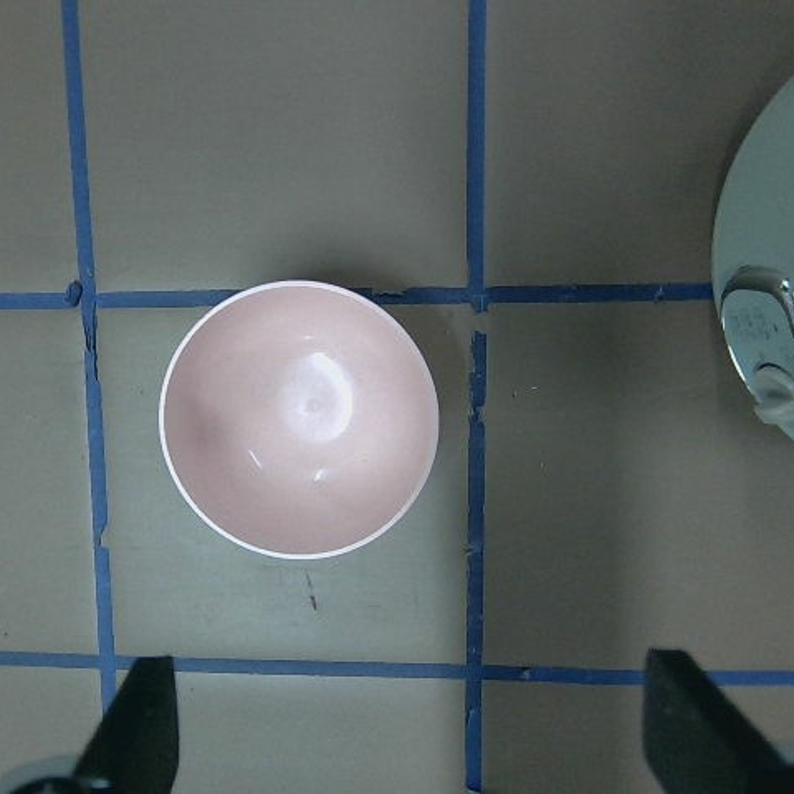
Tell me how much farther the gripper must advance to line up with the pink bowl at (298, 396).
31.0 cm
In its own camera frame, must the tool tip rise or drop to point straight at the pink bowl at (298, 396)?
Up
